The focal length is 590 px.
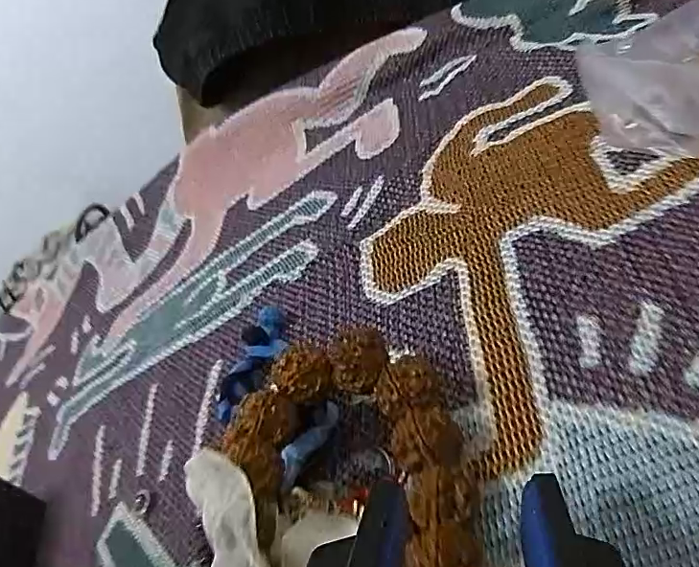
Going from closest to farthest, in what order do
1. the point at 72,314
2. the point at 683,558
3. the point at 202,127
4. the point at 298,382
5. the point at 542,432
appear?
1. the point at 683,558
2. the point at 542,432
3. the point at 298,382
4. the point at 72,314
5. the point at 202,127

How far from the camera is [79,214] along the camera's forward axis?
1927 millimetres

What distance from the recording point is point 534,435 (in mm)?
152

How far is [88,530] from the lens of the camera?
10.09 inches

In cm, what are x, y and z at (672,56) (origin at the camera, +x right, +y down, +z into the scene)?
(10.6, -8.1, 17.0)

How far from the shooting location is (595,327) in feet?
0.530

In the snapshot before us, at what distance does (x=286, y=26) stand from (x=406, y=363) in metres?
0.456

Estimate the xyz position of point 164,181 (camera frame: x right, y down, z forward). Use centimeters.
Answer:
(-14.4, -8.0, 43.8)

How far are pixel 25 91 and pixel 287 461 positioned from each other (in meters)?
1.894

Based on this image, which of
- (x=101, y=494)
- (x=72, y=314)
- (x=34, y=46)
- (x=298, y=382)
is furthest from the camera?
(x=34, y=46)

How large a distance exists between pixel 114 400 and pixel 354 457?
0.190 meters

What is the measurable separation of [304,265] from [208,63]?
1.154 feet

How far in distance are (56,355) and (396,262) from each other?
33.3 centimetres

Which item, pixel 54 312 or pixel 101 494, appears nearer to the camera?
pixel 101 494

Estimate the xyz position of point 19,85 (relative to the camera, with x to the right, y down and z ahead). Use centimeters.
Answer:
(-106.9, -64.0, 159.9)

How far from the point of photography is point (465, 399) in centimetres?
17.3

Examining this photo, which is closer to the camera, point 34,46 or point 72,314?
point 72,314

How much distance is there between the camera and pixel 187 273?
35.8cm

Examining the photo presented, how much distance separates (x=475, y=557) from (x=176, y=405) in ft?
0.597

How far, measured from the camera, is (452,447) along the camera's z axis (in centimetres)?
15.1

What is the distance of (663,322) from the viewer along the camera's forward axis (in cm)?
14.9

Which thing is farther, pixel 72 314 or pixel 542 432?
pixel 72 314

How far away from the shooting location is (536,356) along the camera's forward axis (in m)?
0.168
